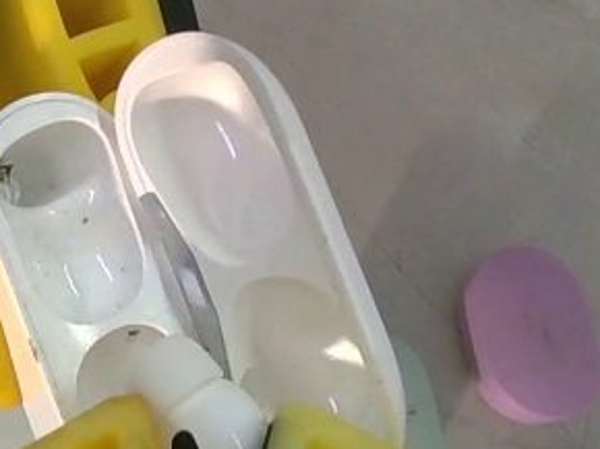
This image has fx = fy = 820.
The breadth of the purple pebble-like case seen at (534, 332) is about 0.043 m.
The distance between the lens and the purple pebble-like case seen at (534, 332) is 0.273 m.
